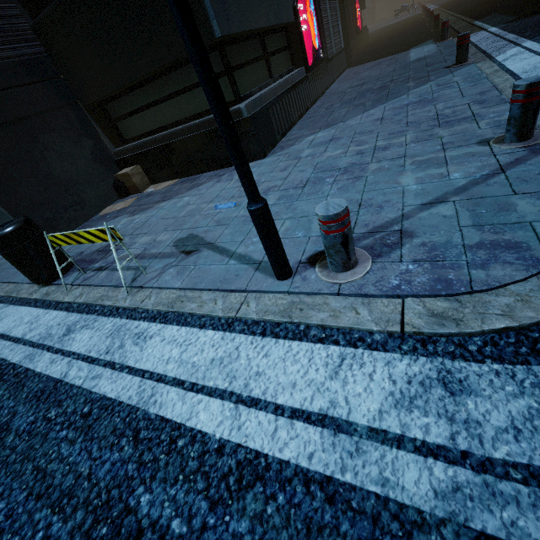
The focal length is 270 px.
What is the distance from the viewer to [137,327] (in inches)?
104

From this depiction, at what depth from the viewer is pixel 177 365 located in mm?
2074

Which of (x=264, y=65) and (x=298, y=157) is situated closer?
(x=298, y=157)

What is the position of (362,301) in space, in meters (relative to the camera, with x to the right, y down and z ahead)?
(0.66, 0.23, 1.94)

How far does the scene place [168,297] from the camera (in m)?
2.80

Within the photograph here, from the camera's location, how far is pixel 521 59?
5.12 metres

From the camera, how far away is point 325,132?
5.48m

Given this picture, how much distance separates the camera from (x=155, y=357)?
222 cm

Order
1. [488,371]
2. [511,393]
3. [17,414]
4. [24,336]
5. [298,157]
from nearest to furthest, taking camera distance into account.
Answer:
[511,393] < [488,371] < [17,414] < [24,336] < [298,157]

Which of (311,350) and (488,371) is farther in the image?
(311,350)

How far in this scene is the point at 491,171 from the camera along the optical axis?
2.59 m

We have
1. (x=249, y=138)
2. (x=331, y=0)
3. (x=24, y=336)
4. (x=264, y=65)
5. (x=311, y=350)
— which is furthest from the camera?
(x=331, y=0)

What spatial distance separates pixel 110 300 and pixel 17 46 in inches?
233

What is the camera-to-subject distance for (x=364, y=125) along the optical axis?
16.5 feet

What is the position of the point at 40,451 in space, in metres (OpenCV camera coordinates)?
(-1.59, 1.27, 1.88)

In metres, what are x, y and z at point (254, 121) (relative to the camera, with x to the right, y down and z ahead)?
(-0.30, -2.83, 5.16)

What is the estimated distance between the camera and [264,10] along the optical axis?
5637 millimetres

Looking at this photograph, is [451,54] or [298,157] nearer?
[298,157]

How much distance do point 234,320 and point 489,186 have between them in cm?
257

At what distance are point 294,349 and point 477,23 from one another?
50.3ft

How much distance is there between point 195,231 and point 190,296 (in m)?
1.40

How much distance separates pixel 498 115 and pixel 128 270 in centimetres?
521

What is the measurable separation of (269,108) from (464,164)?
4214 millimetres
